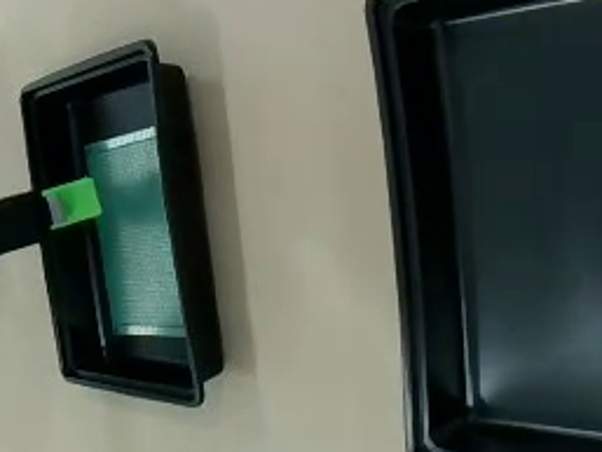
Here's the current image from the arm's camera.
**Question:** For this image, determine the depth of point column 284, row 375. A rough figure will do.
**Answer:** 0.42 metres.

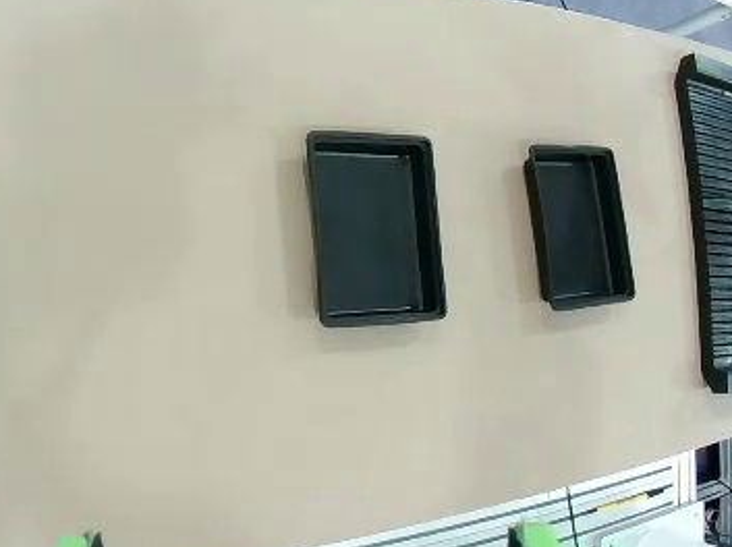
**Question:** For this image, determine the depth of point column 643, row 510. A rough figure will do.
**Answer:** 1.07 metres.

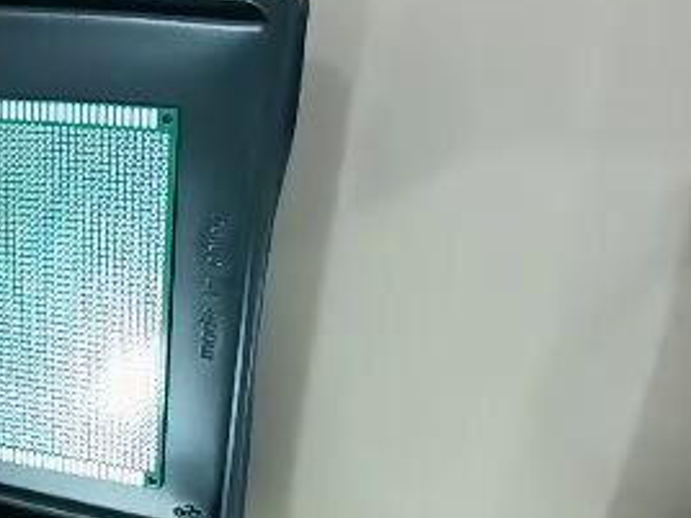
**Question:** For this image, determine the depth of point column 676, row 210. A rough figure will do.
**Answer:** 0.25 metres.

